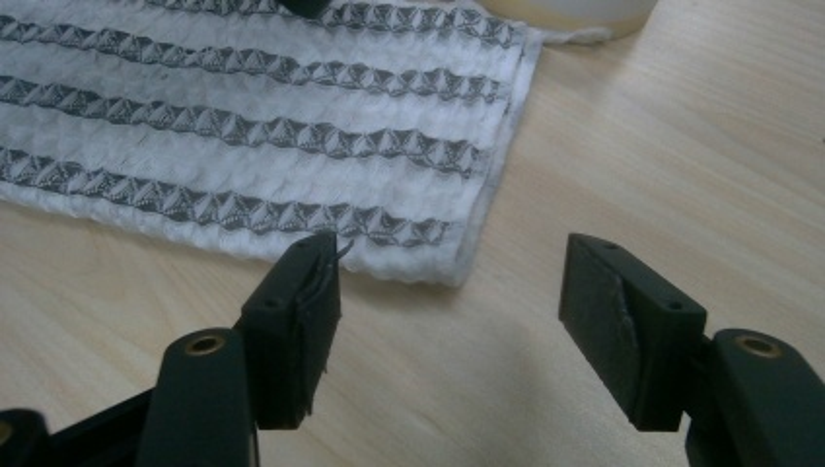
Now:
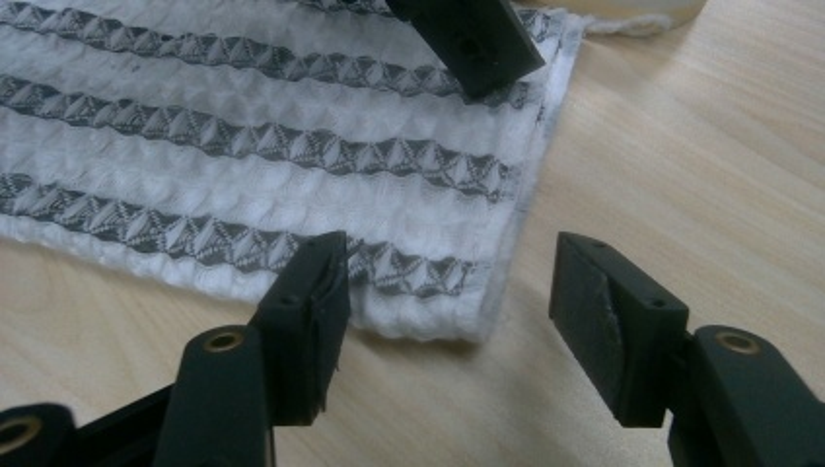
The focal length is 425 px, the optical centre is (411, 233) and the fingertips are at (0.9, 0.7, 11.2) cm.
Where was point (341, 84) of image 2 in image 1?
[339, 87]
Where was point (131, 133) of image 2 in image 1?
[163, 128]
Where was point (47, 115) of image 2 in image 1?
[91, 115]
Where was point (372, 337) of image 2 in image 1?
[366, 279]
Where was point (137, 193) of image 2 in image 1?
[170, 175]
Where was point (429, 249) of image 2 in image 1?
[413, 214]
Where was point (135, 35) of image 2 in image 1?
[162, 50]
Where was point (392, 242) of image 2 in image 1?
[381, 206]
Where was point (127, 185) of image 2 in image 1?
[161, 169]
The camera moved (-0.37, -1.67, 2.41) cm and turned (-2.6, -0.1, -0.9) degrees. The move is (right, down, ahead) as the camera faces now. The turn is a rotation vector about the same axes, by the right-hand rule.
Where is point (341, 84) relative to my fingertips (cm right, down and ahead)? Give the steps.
Match in image 1: (339, 87)
Lens distortion: small
Corrected for the turn = (339, 87) rotated by (2.6, 0.1, 0.9) degrees = (341, 64)
Parallax in y = 64 - 84 = -20 px
Pixels from centre = 64 - 233 = -169 px
Depth = (focal length * move down - pixels from centre * move ahead) / parallax = (425 * (-1.67) - (-169) * 2.41) / (-20) = (-709.75 - (-407.29)) / (-20) = -302.46 / (-20) = 15.1 cm
Right of the camera = (x - centre x) * depth / focal length = (341 - 411) * 15.1 / 425 = -2.5 cm
Down from the camera = (y - centre y) * depth / focal length = (84 - 233) * 15.1 / 425 = -5.3 cm
Offset = (right, down, depth) - fingertips = (-2.5, -5.3, 15.1) - (0.9, 0.7, 11.2) = (-3.4, -6.0, 3.9) cm
Between the fingers? no
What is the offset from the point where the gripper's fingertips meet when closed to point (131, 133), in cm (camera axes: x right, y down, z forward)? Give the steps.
Match in image 1: (163, 128)
Lens distortion: small
Corrected for the turn = (163, 128) rotated by (2.6, 0.1, 0.9) degrees = (163, 103)
Parallax in x = 163 - 131 = 32 px
Pixels from centre = 163 - 411 = -248 px
Depth = (focal length * move right - pixels from centre * move ahead) / parallax = (425 * (-0.37) - (-248) * 2.41) / 32 = (-157.25 - (-597.68)) / 32 = 440.43 / 32 = 13.8 cm
Right of the camera = (x - centre x) * depth / focal length = (131 - 411) * 13.8 / 425 = -9.1 cm
Down from the camera = (y - centre y) * depth / focal length = (133 - 233) * 13.8 / 425 = -3.2 cm
Offset = (right, down, depth) - fingertips = (-9.1, -3.2, 13.8) - (0.9, 0.7, 11.2) = (-10.0, -3.9, 2.6) cm
Between the fingers? no
